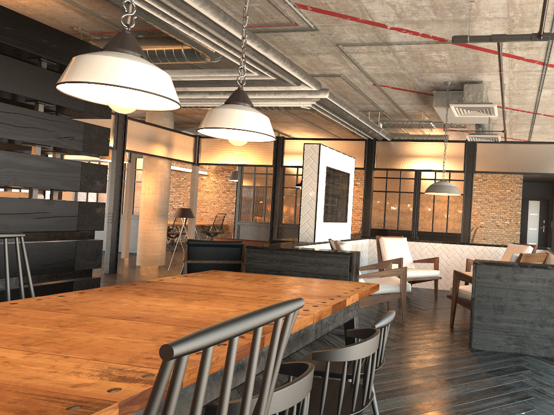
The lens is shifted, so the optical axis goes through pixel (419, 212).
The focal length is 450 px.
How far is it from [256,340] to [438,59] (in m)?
5.03

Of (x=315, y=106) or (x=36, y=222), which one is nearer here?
(x=36, y=222)

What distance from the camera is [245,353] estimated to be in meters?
1.36

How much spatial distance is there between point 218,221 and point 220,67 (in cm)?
991

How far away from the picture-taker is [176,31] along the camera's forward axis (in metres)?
4.05

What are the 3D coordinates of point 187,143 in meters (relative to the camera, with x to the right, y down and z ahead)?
(-4.85, -1.43, 9.38)

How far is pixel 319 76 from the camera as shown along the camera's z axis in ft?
20.3

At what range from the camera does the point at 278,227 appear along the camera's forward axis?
9.24 metres

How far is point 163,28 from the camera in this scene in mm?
3960

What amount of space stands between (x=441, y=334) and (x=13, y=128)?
167 inches

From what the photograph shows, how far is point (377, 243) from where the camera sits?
7.03 m

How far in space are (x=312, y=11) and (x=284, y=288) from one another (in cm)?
297

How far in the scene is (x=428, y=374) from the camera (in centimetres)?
348

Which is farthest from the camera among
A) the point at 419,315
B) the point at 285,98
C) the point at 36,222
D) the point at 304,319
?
the point at 285,98

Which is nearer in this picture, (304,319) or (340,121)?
(304,319)

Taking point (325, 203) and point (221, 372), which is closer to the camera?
point (221, 372)

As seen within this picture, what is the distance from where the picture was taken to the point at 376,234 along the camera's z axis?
990 centimetres

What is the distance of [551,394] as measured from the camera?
320 centimetres

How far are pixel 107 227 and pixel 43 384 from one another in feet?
26.4

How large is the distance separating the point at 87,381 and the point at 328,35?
440cm

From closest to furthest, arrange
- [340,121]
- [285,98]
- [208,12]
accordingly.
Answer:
[208,12], [285,98], [340,121]

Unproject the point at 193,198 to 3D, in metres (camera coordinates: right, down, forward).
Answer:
(-4.82, -0.29, 9.60)

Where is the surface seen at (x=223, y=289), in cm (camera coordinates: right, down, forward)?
(-99, 39, 228)
